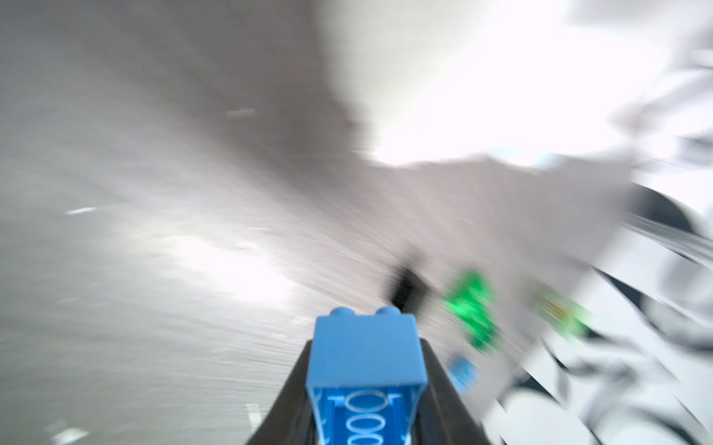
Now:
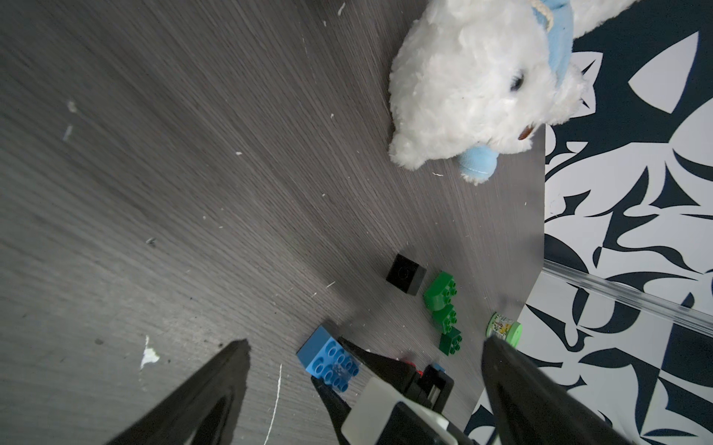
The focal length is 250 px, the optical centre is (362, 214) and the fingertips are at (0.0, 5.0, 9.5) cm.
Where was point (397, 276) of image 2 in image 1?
[397, 299]
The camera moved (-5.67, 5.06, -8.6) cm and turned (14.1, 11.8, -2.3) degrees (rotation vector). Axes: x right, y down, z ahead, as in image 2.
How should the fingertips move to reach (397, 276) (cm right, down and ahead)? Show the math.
In image 1: (397, 299)
Lens distortion: small
Without the rotation = (397, 299) rotated by (-14.1, -11.8, 2.3) degrees = (341, 375)
Disparity in y = 375 − 276 = 99 px
Pixels from centre = 375 − 214 = 161 px
Depth = (focal length × move down − pixels from centre × move ahead) / disparity = (250 × 5.06 − 161 × (-8.6)) / 99 = (1265 − (-1384.6)) / 99 = 2649.6 / 99 = 26.8 cm
Right of the camera ≈ 3.7 cm
Down from the camera ≈ 6.3 cm
From the fingertips = (right, down, depth) − fingertips = (3.7, 6.3, 26.8) − (0.0, 5.0, 9.5) = (3.7, 1.3, 17.3) cm
Would closing now pinch that exact spot? no
